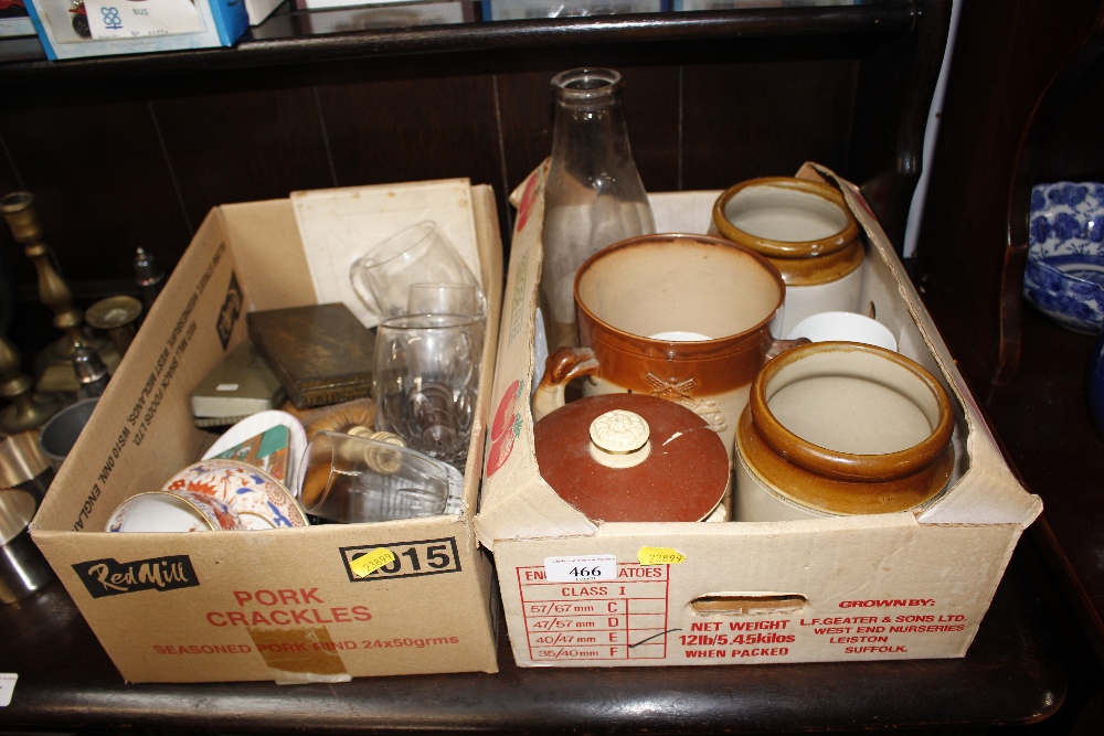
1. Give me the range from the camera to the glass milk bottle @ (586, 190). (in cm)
79.8 centimeters.
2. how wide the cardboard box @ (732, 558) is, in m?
0.287 meters.
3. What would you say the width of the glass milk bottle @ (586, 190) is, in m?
0.072 meters.
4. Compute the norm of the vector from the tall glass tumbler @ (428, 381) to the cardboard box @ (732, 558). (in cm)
29.5 centimeters.
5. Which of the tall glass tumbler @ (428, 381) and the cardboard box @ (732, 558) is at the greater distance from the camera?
The tall glass tumbler.
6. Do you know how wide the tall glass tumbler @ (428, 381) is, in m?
0.076 meters.
